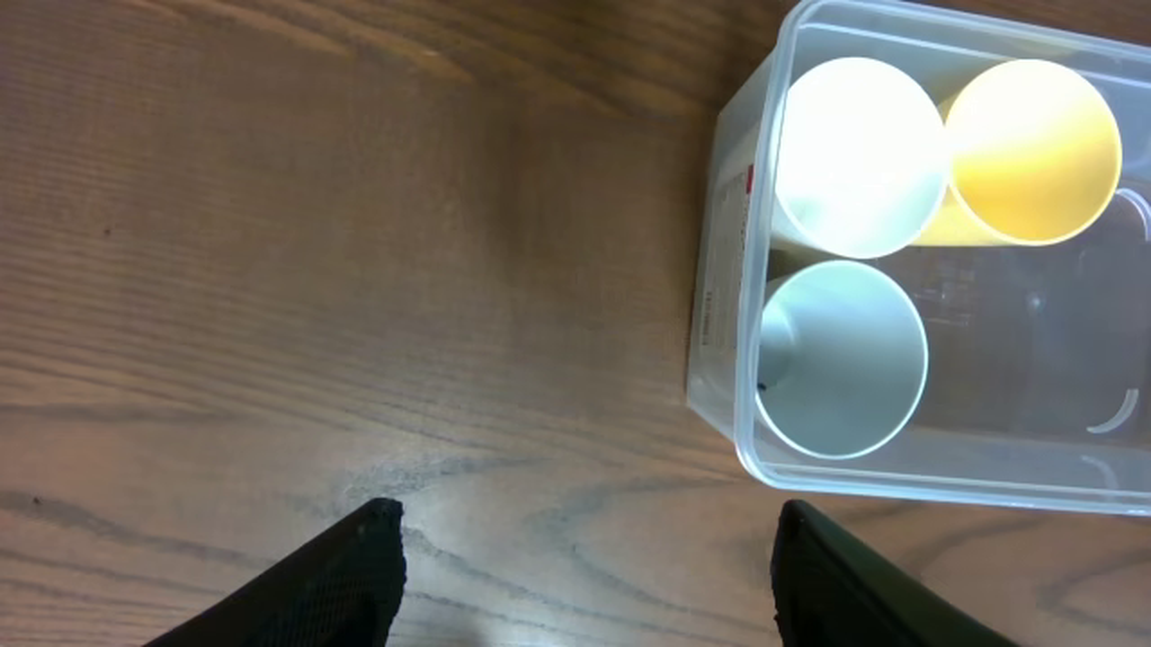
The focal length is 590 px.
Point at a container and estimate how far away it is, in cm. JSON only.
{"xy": [1026, 437], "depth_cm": 33.8}
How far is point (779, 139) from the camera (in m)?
0.214
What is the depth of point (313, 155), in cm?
27.9
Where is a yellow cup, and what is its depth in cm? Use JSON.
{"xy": [1033, 132], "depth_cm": 25.1}
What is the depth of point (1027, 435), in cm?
33.9
